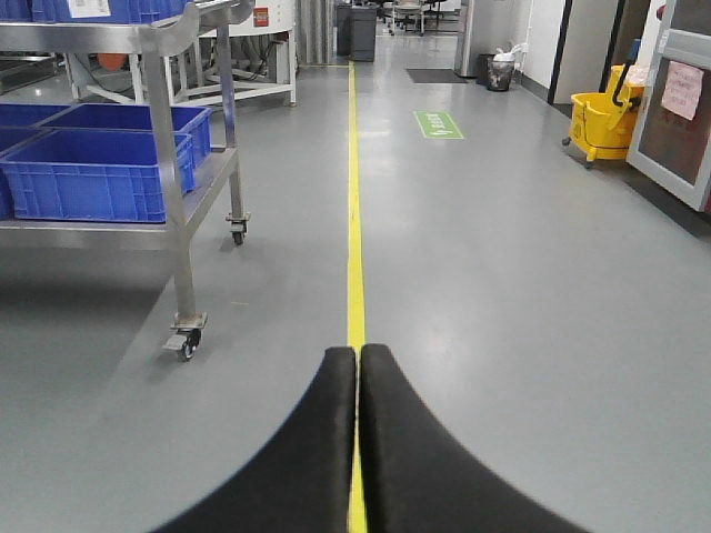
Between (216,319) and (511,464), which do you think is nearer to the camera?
(511,464)

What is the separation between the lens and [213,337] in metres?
1.675

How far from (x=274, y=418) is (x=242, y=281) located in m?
0.721

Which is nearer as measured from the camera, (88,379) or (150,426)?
(150,426)

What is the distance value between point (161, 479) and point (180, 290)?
505 mm

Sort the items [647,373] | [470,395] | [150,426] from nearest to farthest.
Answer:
[150,426], [470,395], [647,373]

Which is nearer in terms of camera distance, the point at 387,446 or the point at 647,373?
the point at 387,446

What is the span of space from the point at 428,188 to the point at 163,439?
78.07 inches

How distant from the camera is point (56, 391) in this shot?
1.434 meters

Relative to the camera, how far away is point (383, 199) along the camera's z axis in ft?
9.120

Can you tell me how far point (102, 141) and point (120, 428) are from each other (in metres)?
0.814

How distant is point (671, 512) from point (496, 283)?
3.166ft

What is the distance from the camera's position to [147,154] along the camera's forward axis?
64.46 inches

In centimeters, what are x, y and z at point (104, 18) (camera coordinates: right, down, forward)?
(-54.0, -49.9, 120.2)

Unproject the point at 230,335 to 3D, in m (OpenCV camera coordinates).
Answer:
(-0.380, 0.265, 1.681)

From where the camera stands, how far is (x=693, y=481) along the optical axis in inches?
48.78

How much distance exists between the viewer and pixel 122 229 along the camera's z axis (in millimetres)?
1376

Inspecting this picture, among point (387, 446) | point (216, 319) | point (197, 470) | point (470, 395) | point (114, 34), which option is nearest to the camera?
point (387, 446)

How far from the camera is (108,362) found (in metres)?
1.541

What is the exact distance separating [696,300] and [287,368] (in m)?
1.405

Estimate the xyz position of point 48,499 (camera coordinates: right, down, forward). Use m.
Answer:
(-0.622, 0.508, 1.127)

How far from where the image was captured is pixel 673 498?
1195mm

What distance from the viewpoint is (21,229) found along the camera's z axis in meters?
1.366
